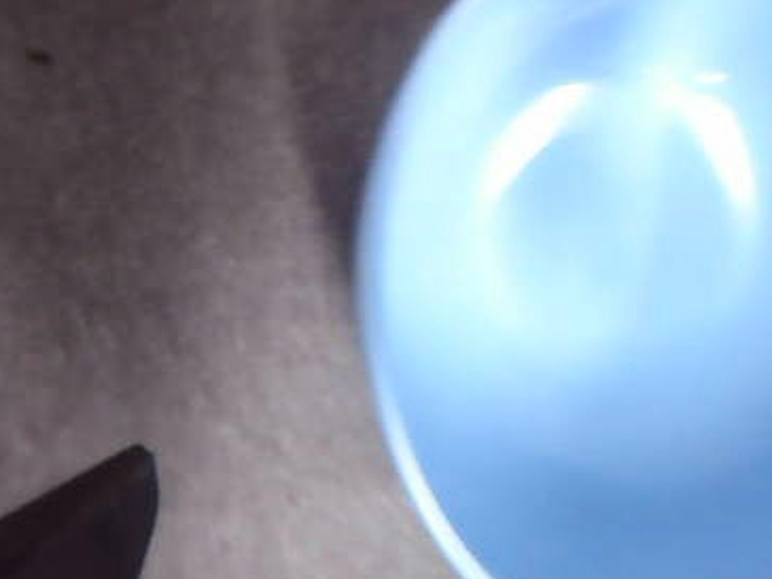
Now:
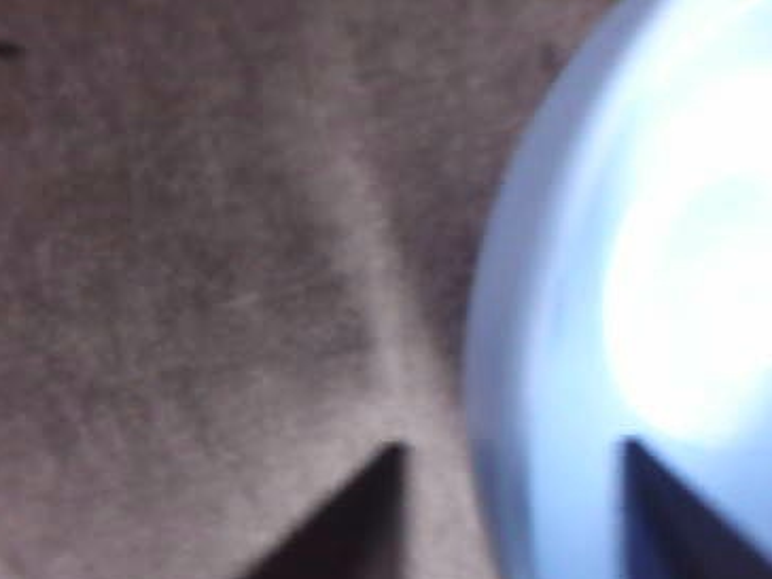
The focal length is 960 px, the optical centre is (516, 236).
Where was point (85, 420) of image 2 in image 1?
[87, 326]
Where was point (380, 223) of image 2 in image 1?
[308, 190]
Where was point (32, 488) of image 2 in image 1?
[46, 375]
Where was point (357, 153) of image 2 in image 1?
[291, 138]
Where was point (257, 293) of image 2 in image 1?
[216, 237]
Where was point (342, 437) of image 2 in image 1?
[280, 351]
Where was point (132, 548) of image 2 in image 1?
[119, 426]
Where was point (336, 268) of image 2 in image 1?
[274, 221]
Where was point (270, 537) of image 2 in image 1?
[224, 425]
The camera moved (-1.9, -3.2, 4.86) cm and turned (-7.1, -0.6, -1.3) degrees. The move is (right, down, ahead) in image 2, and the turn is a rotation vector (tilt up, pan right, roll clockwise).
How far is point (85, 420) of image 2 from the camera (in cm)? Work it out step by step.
Same point in image 1: (87, 326)
Lens distortion: small
Corrected for the turn = (87, 326) rotated by (7.1, 0.6, 1.3) degrees = (100, 197)
Shift in y = 197 - 420 = -223 px
Pixels from centre = 197 - 236 = -39 px
Depth = (focal length * move down - pixels from centre * move ahead) / shift = (960 * (-3.2) - (-39) * 4.86) / (-223) = (-3072 - (-189.54)) / (-223) = -2882.46 / (-223) = 12.9 cm
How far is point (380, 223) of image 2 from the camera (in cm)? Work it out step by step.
Same point in image 1: (308, 190)
Lens distortion: small
Corrected for the turn = (308, 190) rotated by (7.1, 0.6, 1.3) degrees = (318, 65)
Shift in y = 65 - 223 = -158 px
Pixels from centre = 65 - 236 = -171 px
Depth = (focal length * move down - pixels from centre * move ahead) / shift = (960 * (-3.2) - (-171) * 4.86) / (-158) = (-3072 - (-831.06)) / (-158) = -2240.94 / (-158) = 14.2 cm
